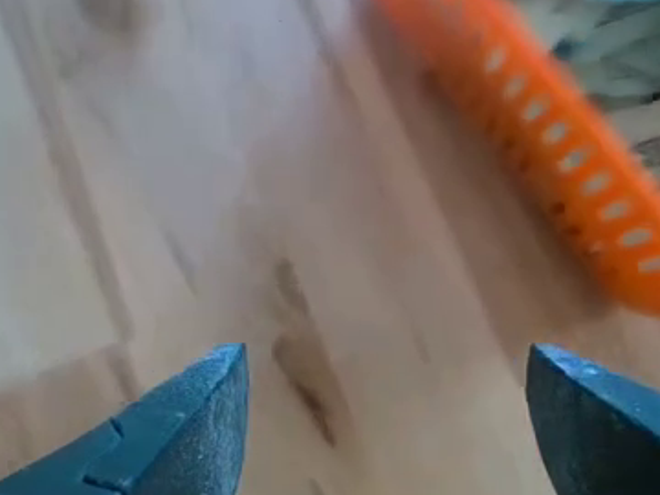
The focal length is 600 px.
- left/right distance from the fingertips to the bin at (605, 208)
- right 4.7 centimeters
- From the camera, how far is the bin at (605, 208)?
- roughly 12.9 centimeters
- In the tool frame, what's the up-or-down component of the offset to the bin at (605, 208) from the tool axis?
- up 2.2 centimeters
